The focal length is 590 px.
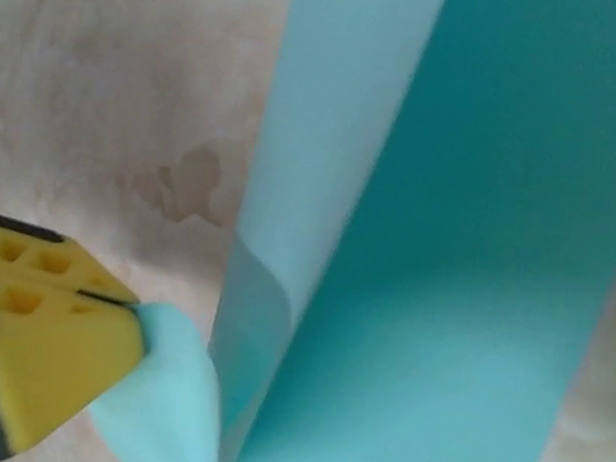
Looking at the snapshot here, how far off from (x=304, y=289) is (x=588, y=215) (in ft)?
0.247

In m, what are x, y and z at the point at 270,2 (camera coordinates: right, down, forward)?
(-0.012, -0.068, 0.182)

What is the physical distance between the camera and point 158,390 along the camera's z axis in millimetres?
149

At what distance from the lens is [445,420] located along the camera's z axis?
5.29 inches

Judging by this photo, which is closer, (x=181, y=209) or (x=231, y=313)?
(x=231, y=313)

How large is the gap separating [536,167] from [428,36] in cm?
4.1

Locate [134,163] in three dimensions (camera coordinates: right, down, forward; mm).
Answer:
(-71, -28, 239)

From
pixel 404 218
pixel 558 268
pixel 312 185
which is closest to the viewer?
pixel 558 268

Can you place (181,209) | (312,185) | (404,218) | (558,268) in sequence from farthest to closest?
(181,209), (312,185), (404,218), (558,268)

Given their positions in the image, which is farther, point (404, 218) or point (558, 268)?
point (404, 218)

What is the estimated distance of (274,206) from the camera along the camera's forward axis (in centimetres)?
17.6

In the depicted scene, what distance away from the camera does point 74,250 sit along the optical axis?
0.158 m

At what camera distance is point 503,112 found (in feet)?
0.421

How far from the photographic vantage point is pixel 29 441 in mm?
128

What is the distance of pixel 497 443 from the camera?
125mm

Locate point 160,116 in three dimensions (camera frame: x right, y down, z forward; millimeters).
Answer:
(-56, -43, 225)

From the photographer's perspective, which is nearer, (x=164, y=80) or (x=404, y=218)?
(x=404, y=218)

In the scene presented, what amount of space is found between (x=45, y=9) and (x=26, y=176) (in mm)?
91

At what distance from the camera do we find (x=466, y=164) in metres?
0.134

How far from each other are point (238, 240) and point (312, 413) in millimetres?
58

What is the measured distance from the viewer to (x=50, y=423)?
0.428 ft

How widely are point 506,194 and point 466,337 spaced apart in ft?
0.104

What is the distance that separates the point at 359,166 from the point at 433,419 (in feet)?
0.212
